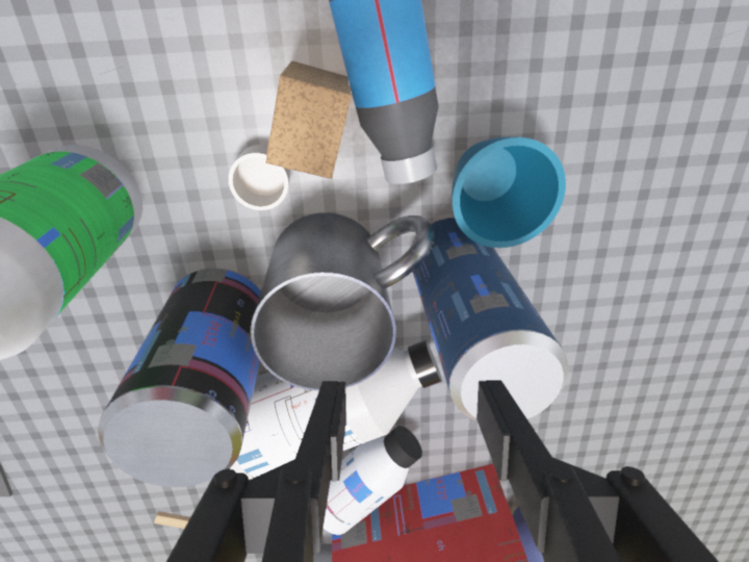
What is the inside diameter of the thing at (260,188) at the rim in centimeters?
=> approx. 2.9 cm
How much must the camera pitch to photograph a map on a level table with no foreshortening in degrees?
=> approx. 30 deg
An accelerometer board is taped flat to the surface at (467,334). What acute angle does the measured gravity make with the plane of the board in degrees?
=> approx. 0 deg
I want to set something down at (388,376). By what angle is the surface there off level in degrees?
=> approx. 53 deg
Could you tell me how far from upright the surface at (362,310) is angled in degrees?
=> approx. 1 deg
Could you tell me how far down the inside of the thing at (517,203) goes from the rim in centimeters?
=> approx. 4.0 cm
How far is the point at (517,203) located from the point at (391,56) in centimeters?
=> approx. 11.9 cm
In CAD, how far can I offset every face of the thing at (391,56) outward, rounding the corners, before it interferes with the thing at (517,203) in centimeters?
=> approx. 1.1 cm
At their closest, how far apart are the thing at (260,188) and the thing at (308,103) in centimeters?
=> approx. 1.0 cm
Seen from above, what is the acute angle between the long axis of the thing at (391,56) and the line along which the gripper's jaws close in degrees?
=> approx. 77 deg
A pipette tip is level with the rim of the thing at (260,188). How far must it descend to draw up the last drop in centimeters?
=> approx. 1.9 cm
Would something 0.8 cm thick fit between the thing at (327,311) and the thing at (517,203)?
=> yes
